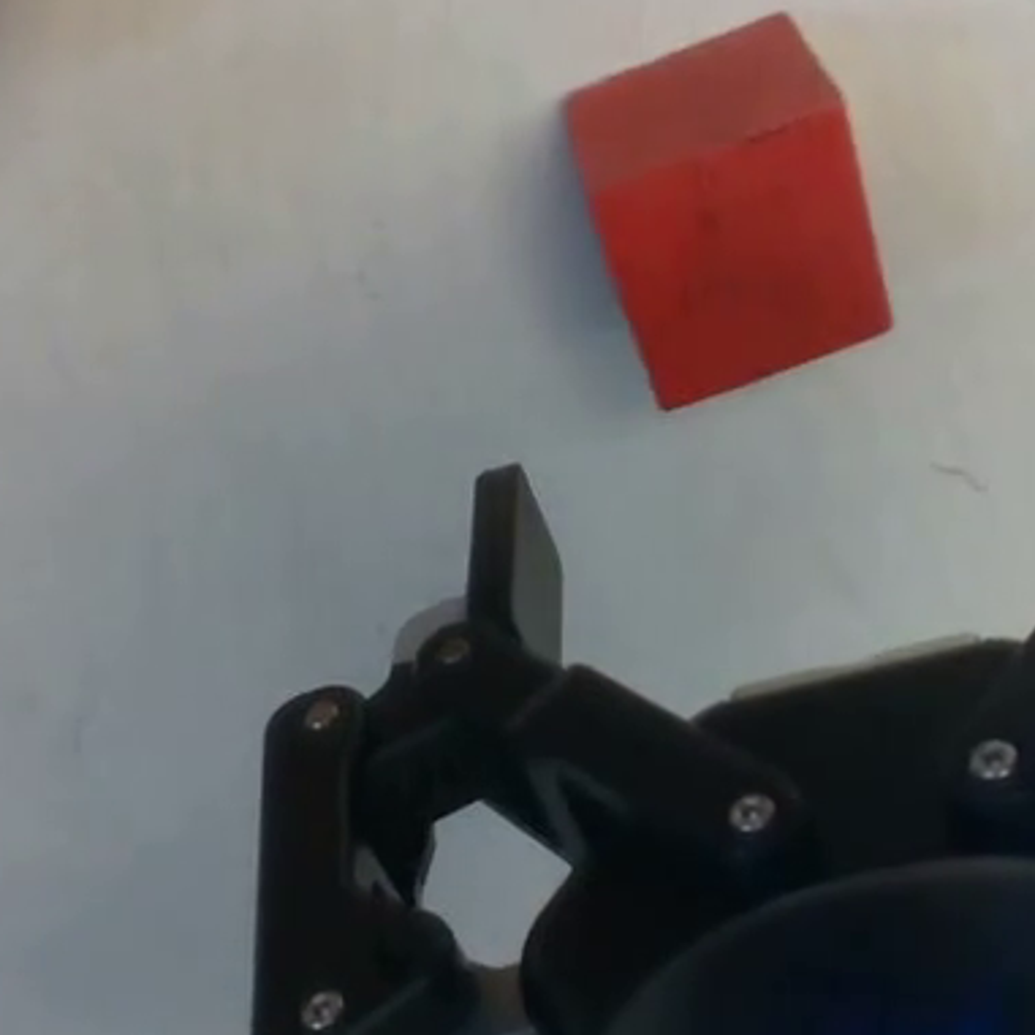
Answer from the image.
| the cube near <715, 161> physical width | 4.8cm. |
| the cube near <715, 161> distance from viewpoint | 29.5cm. |
